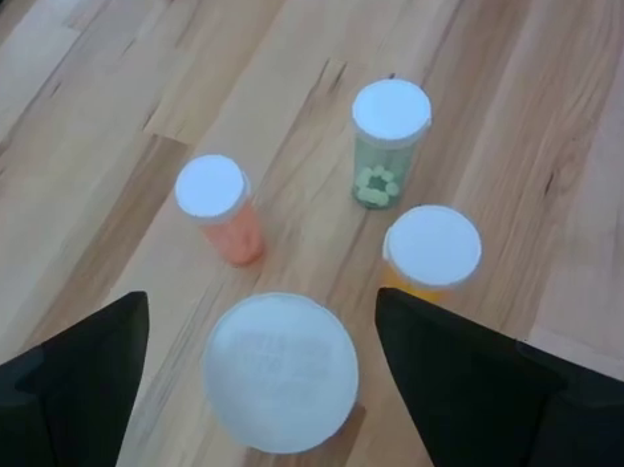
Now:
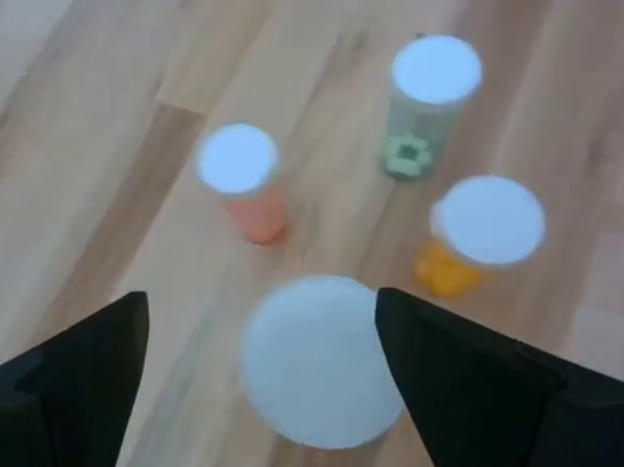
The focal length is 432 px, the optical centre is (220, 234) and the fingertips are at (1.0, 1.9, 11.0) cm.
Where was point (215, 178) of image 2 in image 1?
[189, 203]
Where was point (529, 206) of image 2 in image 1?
[468, 234]
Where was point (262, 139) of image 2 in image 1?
[233, 169]
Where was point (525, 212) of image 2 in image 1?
[464, 240]
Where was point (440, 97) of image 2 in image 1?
[395, 134]
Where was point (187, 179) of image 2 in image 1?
[170, 204]
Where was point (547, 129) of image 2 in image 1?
[507, 164]
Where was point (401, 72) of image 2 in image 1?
[360, 111]
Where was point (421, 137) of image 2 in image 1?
[388, 169]
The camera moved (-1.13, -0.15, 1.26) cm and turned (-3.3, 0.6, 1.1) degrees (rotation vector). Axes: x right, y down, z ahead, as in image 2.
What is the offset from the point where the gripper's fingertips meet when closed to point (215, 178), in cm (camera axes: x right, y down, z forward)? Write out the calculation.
Same point in image 1: (189, 203)
Lens distortion: small
Corrected for the turn = (189, 203) rotated by (3.3, -0.6, -1.1) degrees = (183, 178)
Disparity in x = 183 − 215 = -32 px
Pixels from centre = 183 − 220 = -37 px
Depth = (focal length × move right − pixels from centre × move ahead) ÷ disparity = (432 × (-1.13) − (-37) × 1.26) ÷ (-32) = (-488.16 − (-46.62)) ÷ (-32) = -441.54 ÷ (-32) = 13.8 cm
Right of the camera = (x − centre x) × depth ÷ focal length = (215 − 220) × 13.8 ÷ 432 = -0.2 cm
Down from the camera = (y − centre y) × depth ÷ focal length = (178 − 234) × 13.8 ÷ 432 = -1.8 cm
Offset = (right, down, depth) − fingertips = (-0.2, -1.8, 13.8) − (1.0, 1.9, 11.0) = (-1.2, -3.7, 2.8) cm
Would the fingertips close on that exact spot? no
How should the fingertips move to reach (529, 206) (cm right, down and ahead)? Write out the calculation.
Same point in image 1: (468, 234)
Lens distortion: small
Corrected for the turn = (468, 234) rotated by (3.3, -0.6, -1.1) degrees = (462, 204)
Disparity in x = 462 − 529 = -67 px
Pixels from centre = 462 − 220 = 242 px
Depth = (focal length × move right − pixels from centre × move ahead) ÷ disparity = (432 × (-1.13) − 242 × 1.26) ÷ (-67) = (-488.16 − 304.92) ÷ (-67) = -793.08 ÷ (-67) = 11.8 cm
Right of the camera ≈ 8.6 cm
Down from the camera ≈ -0.8 cm
Offset = (right, down, depth) − fingertips = (8.6, -0.8, 11.8) − (1.0, 1.9, 11.0) = (7.6, -2.7, 0.8) cm
Would the fingertips close on that exact spot? no
